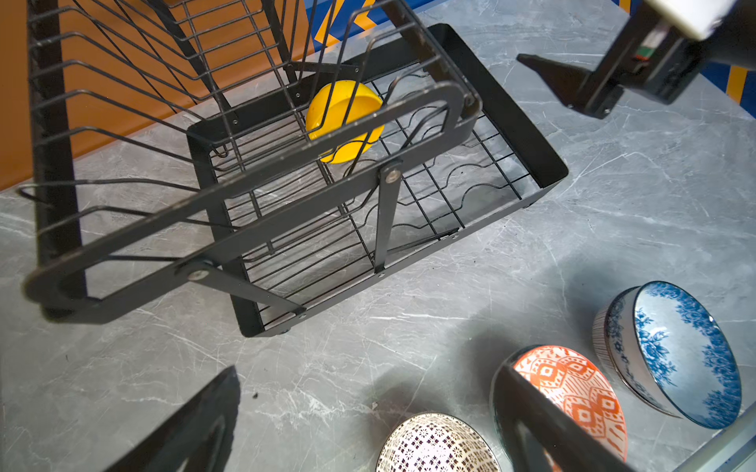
[request] the move, not forward, that aims the claw at the rack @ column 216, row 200 in mm?
[reply] 50 to the left and 56 up
[request] Compute the distance along the gripper's forward axis from the finger tips to the rack. (in mm) Digits only.
[reply] 24
